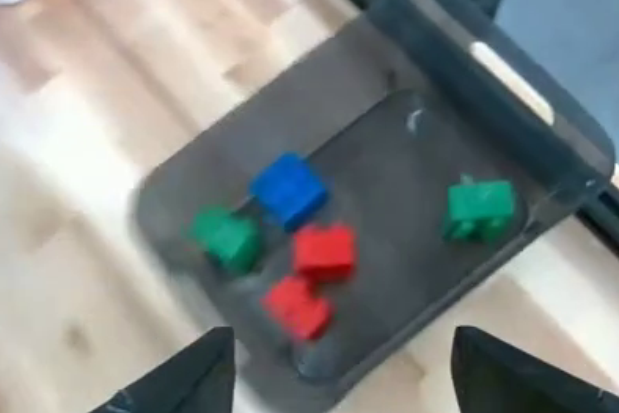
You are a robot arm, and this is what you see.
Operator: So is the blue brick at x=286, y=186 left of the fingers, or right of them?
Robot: left
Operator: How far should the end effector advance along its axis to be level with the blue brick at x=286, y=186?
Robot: about 8 inches
